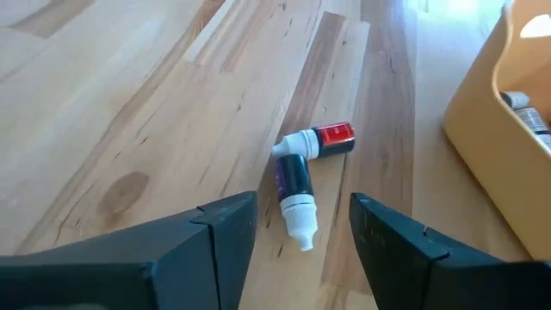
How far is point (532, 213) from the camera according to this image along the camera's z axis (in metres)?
0.14

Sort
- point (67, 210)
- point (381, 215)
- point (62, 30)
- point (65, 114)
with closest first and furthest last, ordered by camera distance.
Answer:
1. point (381, 215)
2. point (67, 210)
3. point (65, 114)
4. point (62, 30)

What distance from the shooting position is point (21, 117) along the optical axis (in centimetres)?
16.3

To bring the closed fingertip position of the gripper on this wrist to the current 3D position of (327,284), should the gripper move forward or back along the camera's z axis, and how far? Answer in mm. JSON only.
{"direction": "forward", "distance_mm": 24}

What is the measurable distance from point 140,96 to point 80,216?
83 millimetres

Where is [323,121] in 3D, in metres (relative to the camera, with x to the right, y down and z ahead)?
(0.029, -0.023, 0.188)

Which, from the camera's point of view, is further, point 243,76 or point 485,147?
point 243,76

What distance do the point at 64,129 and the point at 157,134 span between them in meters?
0.05

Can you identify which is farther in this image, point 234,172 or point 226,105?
point 226,105

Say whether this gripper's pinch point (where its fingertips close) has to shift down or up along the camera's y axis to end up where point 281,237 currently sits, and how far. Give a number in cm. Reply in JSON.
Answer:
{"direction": "down", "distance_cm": 2.3}

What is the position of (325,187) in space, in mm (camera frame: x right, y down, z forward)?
(26, 18, 162)

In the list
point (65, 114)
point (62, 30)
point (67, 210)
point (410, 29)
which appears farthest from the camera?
point (410, 29)

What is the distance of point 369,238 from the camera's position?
86 mm

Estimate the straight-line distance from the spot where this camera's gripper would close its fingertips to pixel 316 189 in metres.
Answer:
0.05

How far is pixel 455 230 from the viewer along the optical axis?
6.16 inches

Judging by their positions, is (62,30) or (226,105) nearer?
(226,105)

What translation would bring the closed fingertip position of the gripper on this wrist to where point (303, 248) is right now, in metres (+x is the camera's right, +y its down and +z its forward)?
(0.001, 0.027, 0.028)

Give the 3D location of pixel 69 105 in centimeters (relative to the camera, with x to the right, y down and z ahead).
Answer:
(-13.1, -3.1, 17.1)

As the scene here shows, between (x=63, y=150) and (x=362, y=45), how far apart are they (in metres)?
0.23

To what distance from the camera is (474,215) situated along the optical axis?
0.16 metres

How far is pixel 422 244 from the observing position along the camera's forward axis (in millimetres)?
65

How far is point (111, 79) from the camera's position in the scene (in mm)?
186

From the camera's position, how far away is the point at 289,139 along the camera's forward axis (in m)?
0.16

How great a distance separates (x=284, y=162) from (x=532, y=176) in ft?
0.40

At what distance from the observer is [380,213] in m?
0.08

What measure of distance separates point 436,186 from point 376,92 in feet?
0.26

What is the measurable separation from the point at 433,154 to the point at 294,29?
0.15 metres
